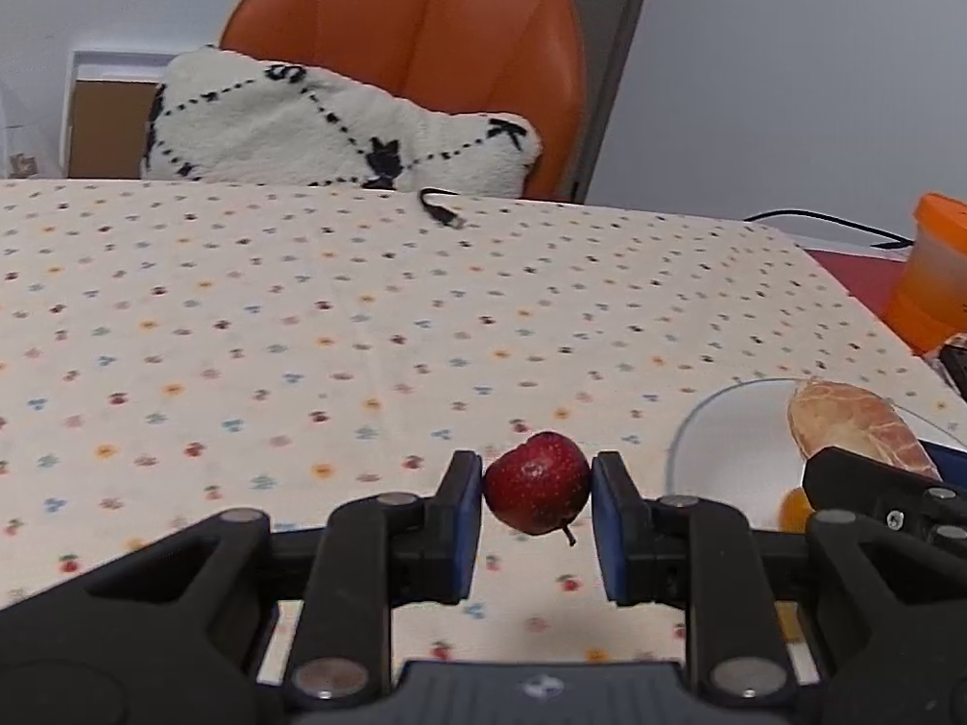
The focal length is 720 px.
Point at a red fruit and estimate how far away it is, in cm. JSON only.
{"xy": [539, 483], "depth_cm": 14.8}
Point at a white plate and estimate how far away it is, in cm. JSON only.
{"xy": [731, 453], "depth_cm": 29.9}
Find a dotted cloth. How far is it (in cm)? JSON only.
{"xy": [27, 379], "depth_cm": 25.2}
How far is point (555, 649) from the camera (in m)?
0.22
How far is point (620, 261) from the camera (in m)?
0.50
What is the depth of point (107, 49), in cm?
134.9
